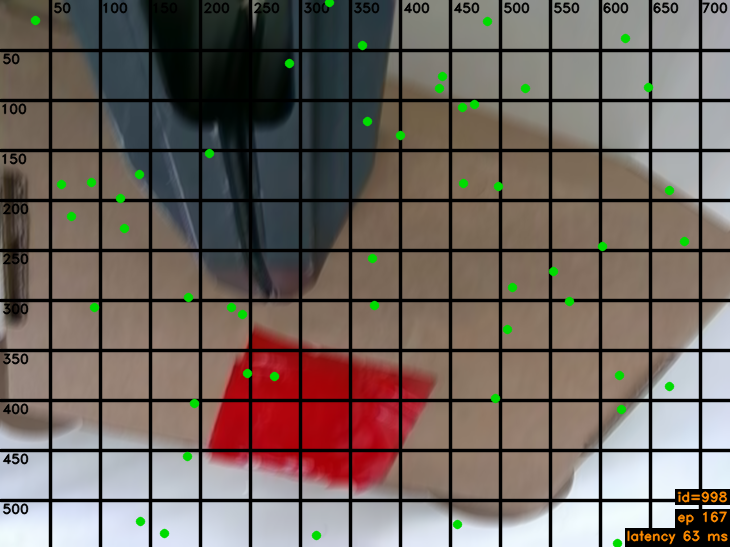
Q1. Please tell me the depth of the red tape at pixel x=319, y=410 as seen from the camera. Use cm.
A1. 11.9 centimeters.

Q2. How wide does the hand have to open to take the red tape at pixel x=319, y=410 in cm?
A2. 4.4 centimeters.

